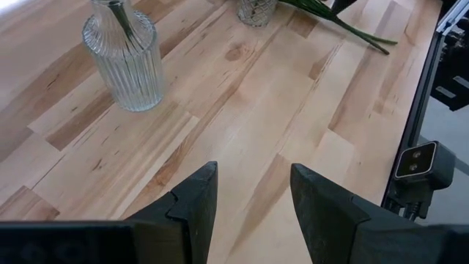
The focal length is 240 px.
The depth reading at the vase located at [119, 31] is 18 centimeters.
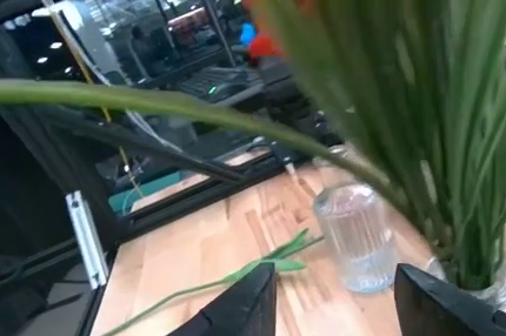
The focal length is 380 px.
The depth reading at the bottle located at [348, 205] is 30 centimeters.
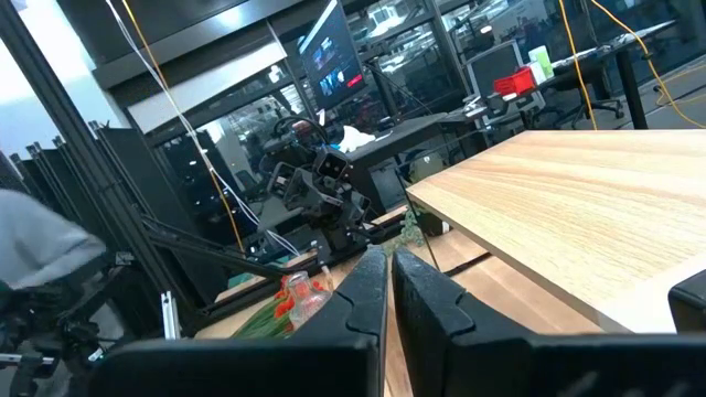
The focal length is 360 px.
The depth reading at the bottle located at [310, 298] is 42 centimeters.
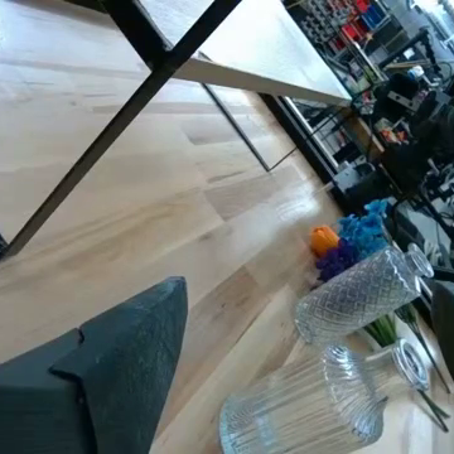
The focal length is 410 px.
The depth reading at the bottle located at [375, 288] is 39 centimeters.
